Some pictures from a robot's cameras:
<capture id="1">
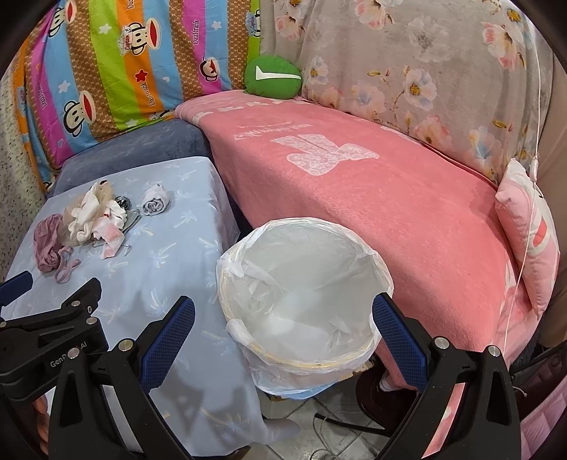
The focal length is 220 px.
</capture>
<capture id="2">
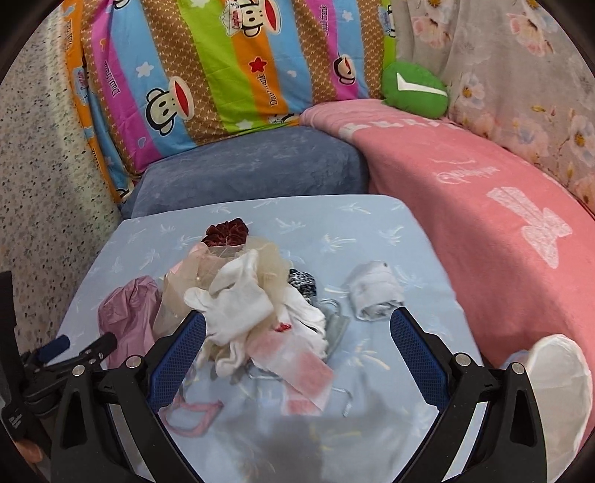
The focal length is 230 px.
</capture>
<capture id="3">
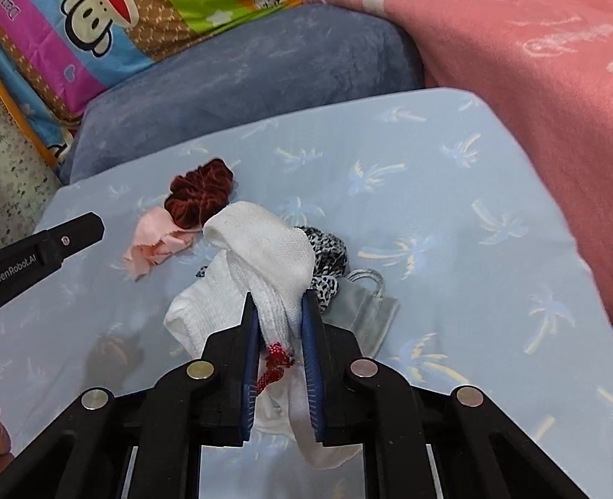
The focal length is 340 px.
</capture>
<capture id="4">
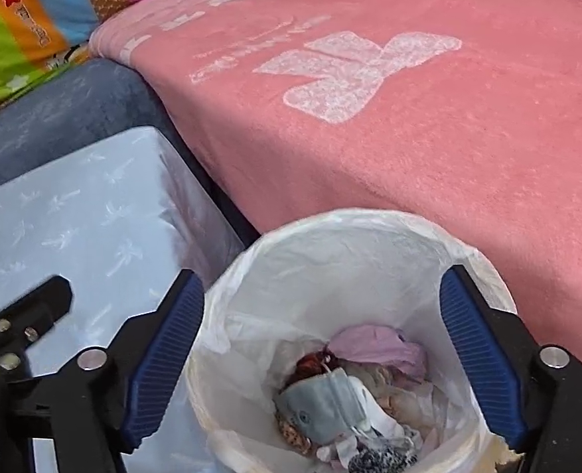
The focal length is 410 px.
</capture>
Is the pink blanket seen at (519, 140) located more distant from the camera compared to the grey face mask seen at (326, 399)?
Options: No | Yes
No
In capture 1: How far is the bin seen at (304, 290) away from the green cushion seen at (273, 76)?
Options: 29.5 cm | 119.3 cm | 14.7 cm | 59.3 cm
119.3 cm
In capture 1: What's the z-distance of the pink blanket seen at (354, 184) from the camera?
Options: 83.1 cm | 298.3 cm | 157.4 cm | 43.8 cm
43.8 cm
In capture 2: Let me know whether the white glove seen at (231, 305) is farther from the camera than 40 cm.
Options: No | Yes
No
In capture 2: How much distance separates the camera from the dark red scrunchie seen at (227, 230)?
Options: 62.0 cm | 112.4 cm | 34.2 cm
34.2 cm
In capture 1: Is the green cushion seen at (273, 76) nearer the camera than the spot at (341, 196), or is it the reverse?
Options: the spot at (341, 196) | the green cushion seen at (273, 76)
the spot at (341, 196)
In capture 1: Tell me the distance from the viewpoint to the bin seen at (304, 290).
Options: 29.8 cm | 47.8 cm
47.8 cm
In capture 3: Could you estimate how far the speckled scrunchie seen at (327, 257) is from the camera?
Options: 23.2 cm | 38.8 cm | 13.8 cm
23.2 cm
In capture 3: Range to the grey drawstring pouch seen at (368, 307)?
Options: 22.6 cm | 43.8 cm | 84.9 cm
22.6 cm
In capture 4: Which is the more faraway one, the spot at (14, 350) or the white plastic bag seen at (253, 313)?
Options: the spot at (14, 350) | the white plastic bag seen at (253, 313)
the white plastic bag seen at (253, 313)
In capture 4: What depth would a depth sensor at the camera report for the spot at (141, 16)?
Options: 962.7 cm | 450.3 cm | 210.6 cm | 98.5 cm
98.5 cm
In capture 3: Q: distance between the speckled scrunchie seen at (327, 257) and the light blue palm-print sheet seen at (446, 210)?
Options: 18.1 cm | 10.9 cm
10.9 cm
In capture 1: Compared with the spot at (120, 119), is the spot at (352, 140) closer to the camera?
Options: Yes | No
Yes
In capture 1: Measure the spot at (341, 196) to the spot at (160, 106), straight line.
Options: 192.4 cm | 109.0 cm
109.0 cm
